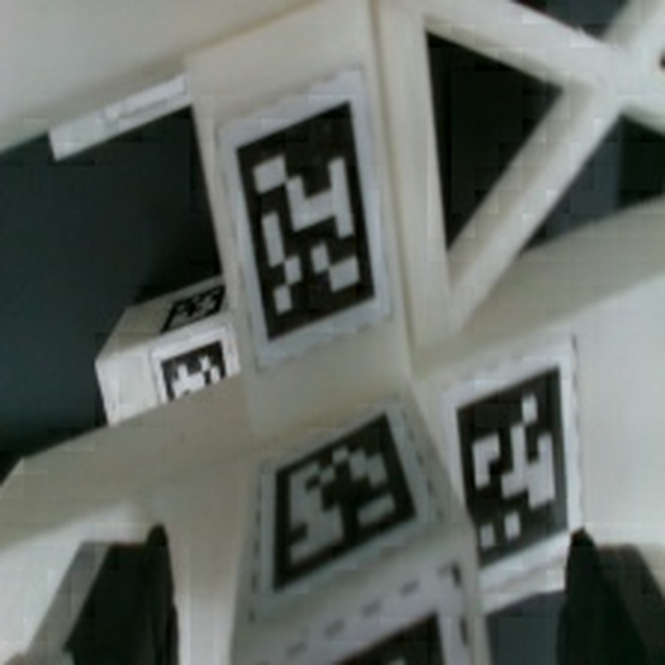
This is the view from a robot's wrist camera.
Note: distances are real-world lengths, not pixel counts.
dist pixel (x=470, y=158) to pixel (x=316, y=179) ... 11.2cm
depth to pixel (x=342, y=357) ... 8.6cm
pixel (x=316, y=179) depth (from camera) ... 8.1cm
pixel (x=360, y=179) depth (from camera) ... 8.2cm
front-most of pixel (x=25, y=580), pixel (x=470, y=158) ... Pixel (x=25, y=580)
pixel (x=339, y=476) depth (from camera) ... 7.4cm
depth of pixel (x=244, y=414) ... 9.2cm
